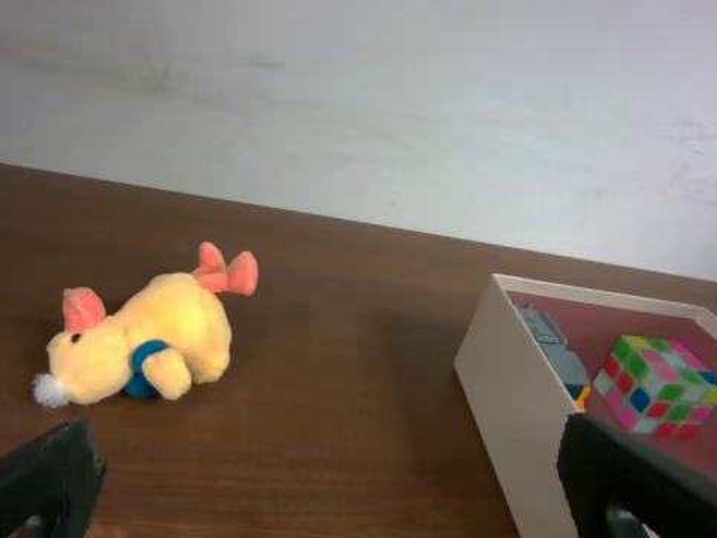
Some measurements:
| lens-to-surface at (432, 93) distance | 57 cm. |
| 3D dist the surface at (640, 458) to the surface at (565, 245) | 66 cm. |
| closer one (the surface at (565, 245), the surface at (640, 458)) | The surface at (640, 458). |
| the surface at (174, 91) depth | 53 cm. |
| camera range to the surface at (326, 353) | 39 cm. |
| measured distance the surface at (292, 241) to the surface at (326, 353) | 19 cm. |
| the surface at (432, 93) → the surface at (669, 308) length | 33 cm. |
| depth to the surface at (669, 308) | 40 cm. |
